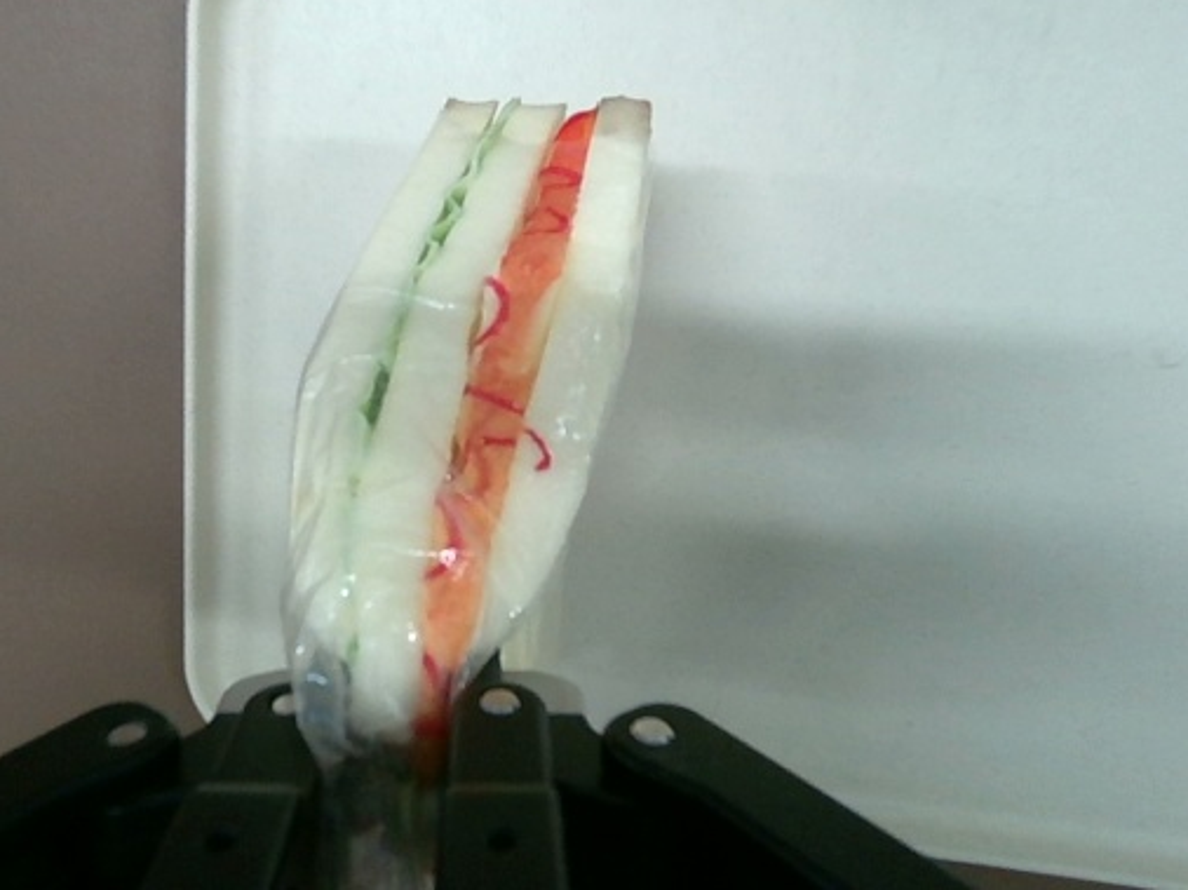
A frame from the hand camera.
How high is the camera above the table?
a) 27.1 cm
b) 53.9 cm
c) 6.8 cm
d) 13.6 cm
a

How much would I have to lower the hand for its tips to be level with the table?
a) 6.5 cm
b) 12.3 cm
b

